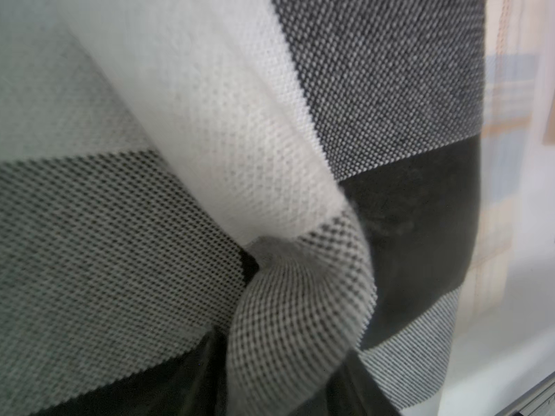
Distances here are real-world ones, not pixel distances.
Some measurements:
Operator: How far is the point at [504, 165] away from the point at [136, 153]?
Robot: about 11.2 inches
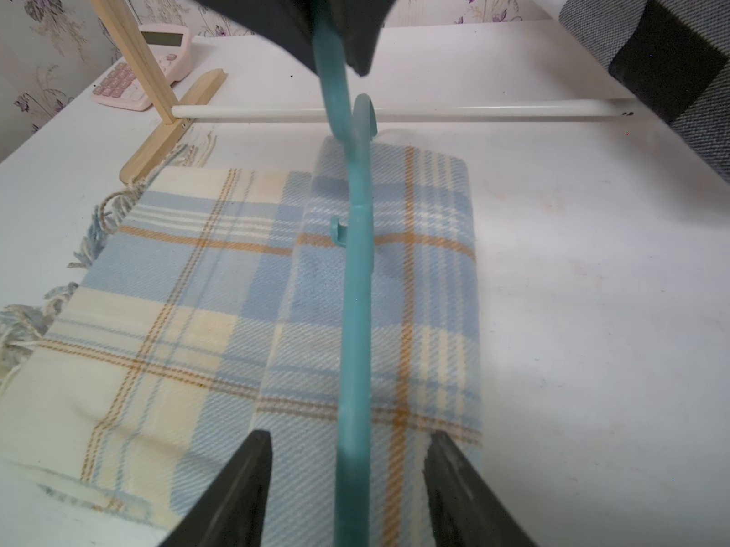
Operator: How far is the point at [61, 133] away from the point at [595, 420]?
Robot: about 25.3 inches
